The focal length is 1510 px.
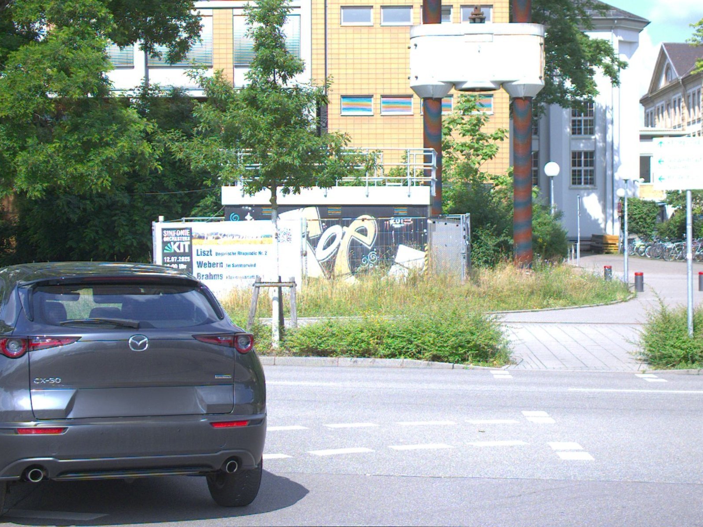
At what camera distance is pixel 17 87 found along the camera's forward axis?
3491cm

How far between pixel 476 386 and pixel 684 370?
394 cm

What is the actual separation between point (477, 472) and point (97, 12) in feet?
87.9

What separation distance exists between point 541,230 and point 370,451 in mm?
28145

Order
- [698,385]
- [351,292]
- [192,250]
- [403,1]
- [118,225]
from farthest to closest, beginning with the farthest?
1. [403,1]
2. [118,225]
3. [192,250]
4. [351,292]
5. [698,385]

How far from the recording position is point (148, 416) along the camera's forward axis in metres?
8.27

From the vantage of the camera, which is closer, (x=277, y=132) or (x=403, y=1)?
(x=277, y=132)

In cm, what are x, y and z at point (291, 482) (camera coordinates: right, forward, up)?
(-42, 1067, -154)

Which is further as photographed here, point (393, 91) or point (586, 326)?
point (393, 91)

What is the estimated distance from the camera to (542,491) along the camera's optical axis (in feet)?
33.0

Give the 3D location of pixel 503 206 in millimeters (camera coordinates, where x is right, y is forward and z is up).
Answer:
(4446, 44121, 1653)

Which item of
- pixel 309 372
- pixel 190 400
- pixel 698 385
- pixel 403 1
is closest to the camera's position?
pixel 190 400

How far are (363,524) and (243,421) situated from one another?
3.32 ft

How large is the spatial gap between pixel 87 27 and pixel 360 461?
2587cm

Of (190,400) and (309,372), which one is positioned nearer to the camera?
(190,400)

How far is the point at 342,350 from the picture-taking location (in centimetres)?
2362

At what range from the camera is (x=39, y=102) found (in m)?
34.8

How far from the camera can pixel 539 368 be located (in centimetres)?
2220

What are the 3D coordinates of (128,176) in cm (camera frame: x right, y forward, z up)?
(-555, 3732, 213)

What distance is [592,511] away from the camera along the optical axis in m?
9.23

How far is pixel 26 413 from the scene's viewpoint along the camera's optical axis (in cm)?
807

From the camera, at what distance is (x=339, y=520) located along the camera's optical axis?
8971mm

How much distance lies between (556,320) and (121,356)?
2132 centimetres
